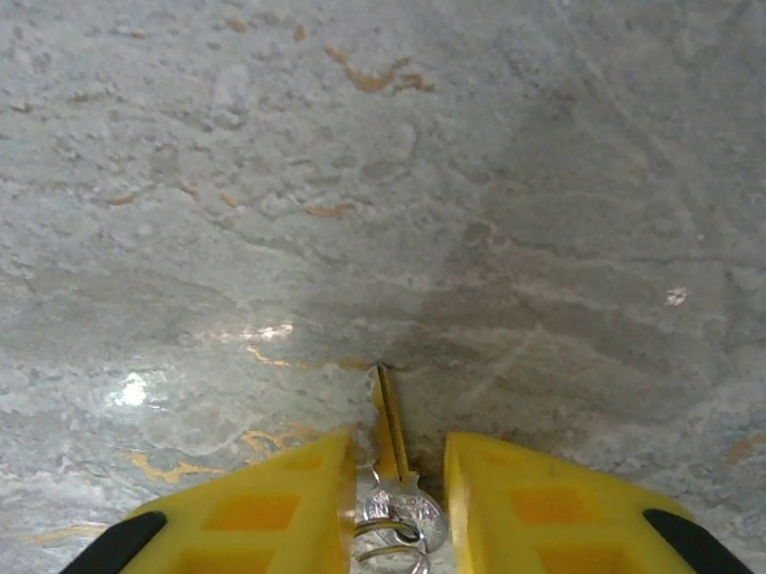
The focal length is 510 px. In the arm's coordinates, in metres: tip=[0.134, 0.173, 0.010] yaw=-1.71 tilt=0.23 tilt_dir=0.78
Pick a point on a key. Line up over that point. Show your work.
Key: pixel (389, 411)
Spot straight below the gripper: (404, 458)
Gap right in the picture ≈ -0.002 m
Gap up in the picture ≈ 0.010 m
Picture right, in the arm's axes = (cos(yaw), sin(yaw)) = (cos(-1.71), sin(-1.71)) = (-0.139, -0.990)
Picture up, in the arm's axes = (-sin(yaw), cos(yaw)) = (0.990, -0.139)
Move = gap right × picture right + gap up × picture up = -0.002 × (-0.139, -0.990) + 0.010 × (0.990, -0.139) = (0.010, 0.001) m
Goal = tip + move = (0.134, 0.173) + (0.010, 0.001) = (0.144, 0.174) m
Distance to move = √(0.010² + 0.001²) = 0.010 m
Lined up before moving (within 0.02 m)? 0.010 < 0.02, so yes
